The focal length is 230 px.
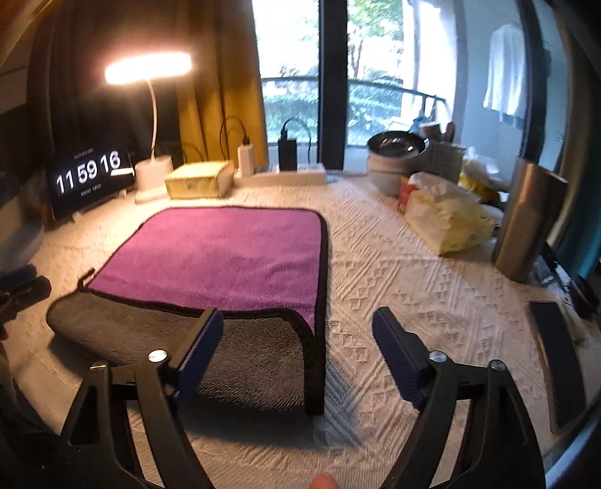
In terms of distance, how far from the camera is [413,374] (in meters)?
0.063

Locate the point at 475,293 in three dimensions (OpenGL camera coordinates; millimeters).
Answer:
(203, -54, -202)

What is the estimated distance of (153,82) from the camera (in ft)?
1.211

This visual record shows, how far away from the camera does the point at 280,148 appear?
1.422 feet

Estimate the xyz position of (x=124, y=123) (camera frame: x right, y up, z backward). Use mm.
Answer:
(-454, 321, -413)

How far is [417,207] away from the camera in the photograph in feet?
0.973

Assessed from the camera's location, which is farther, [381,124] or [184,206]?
[381,124]

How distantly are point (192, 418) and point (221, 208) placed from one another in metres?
0.317

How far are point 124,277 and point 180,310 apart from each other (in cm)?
11.2

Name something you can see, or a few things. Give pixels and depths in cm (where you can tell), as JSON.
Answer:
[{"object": "clock", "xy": [90, 177]}, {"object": "lit lamp", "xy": [149, 67]}, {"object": "white-textured bench", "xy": [413, 286], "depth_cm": 22.3}, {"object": "towel", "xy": [221, 252], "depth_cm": 27.0}]

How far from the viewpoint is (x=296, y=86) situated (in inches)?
61.47

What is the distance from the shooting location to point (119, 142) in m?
0.424

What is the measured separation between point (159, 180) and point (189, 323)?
0.407 metres

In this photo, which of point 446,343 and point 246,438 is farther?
point 446,343

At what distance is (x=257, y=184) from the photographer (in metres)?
0.457

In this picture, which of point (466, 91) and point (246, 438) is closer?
point (246, 438)

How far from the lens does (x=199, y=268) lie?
0.805 feet

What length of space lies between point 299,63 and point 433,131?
5.231 ft
